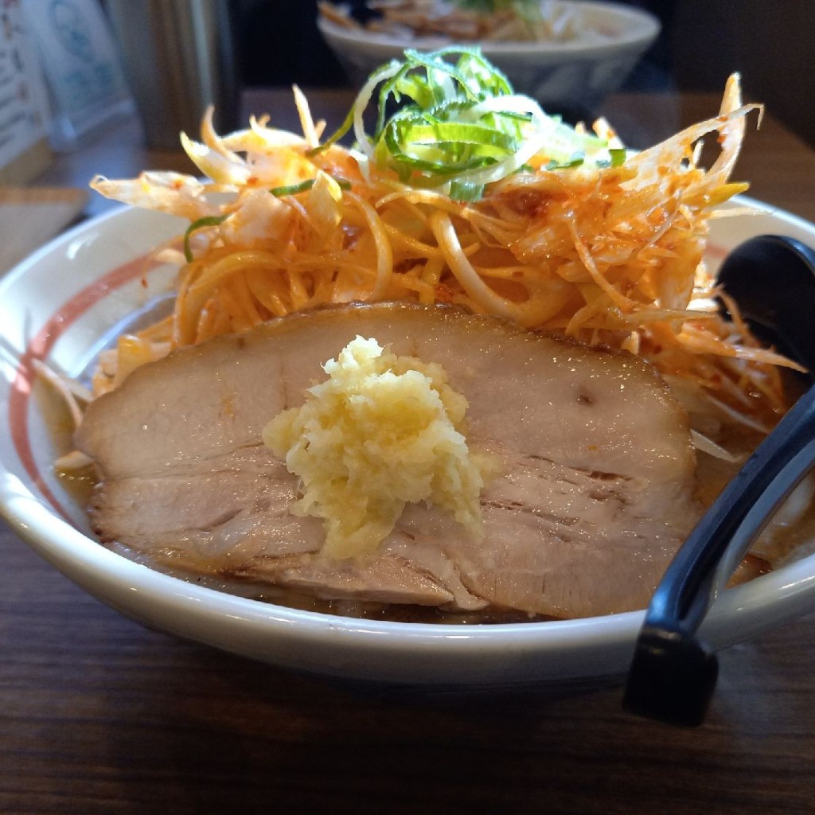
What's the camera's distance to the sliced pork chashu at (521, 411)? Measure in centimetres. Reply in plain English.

The sliced pork chashu at (521, 411) sits 23.3 cm from the camera.

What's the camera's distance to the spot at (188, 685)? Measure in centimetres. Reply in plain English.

The spot at (188, 685) sits 23.0 cm from the camera.

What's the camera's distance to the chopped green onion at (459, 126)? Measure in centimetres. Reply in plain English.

The chopped green onion at (459, 126) sits 25.7 cm from the camera.

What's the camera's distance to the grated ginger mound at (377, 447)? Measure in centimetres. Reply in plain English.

The grated ginger mound at (377, 447) sits 20.5 cm from the camera.

